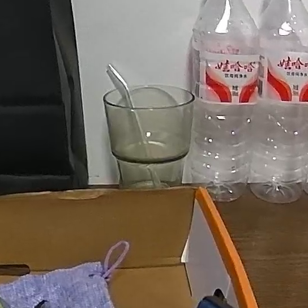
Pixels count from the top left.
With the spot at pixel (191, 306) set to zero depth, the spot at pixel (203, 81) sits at 10.0 cm.
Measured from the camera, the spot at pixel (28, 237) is 31.2 cm away.
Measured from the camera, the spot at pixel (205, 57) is 38.5 cm away.
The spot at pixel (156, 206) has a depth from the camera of 31.2 cm.
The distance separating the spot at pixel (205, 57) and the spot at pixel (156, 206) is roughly 15.4 cm.
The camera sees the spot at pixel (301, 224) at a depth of 40.4 cm.
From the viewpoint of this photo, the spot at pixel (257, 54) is 38.3 cm away.
